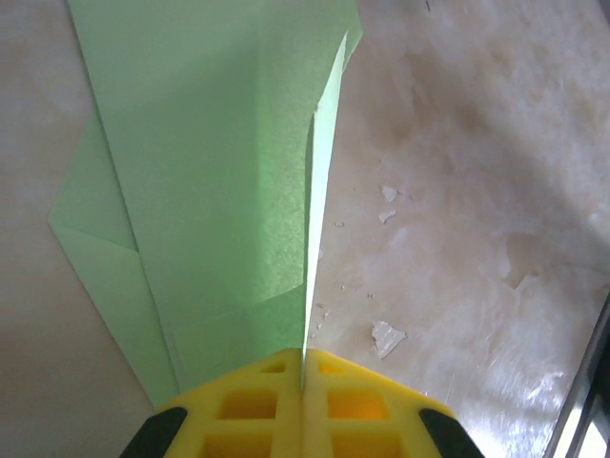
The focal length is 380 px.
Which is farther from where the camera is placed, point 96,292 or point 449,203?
point 449,203

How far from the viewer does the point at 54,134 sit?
9.3cm

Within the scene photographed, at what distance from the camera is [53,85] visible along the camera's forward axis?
95 mm

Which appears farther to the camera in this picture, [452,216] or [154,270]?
[452,216]

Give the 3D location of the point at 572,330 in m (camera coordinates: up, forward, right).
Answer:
(-0.057, 0.215, 0.159)

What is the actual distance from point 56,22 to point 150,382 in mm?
97

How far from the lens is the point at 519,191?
214 millimetres

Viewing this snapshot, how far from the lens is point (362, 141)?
0.498 feet

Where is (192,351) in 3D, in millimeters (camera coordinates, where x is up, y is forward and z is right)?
(-32, 100, -29)

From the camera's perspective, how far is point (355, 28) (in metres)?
0.164

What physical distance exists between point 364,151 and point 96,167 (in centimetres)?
9.7

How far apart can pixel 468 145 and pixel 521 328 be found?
97 millimetres

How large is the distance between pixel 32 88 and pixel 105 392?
0.077 meters

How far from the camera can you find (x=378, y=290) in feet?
0.462

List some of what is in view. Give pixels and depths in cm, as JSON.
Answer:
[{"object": "table", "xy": [457, 191], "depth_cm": 18.1}, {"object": "green paper", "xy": [214, 181], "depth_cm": 11.3}]

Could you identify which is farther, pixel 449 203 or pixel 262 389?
pixel 449 203

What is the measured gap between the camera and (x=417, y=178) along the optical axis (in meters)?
0.166

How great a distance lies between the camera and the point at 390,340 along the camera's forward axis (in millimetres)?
139
